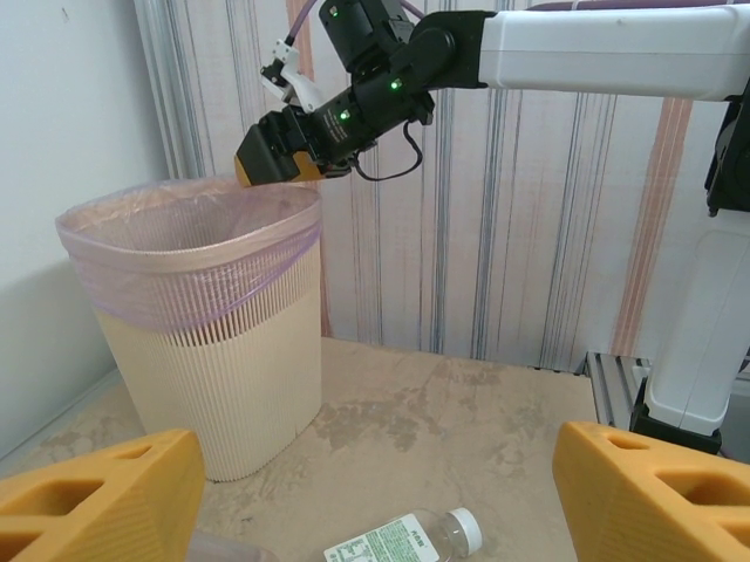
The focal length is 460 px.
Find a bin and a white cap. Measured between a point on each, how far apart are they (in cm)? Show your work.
Bin: at (199, 269), depth: about 40.4 cm
White cap: at (466, 521), depth: about 43.3 cm
Difference in the image plane: about 34.2 cm
Depth difference = 43.3 - 40.4 = 2.9 cm
Straight-line distance = sqrt(difference in the image plane^2 + depth difference^2) = sqrt(34.2^2 + 2.9^2) = 34.3 cm
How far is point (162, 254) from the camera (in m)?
0.385
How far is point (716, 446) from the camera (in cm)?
38.2
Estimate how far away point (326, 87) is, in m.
0.709
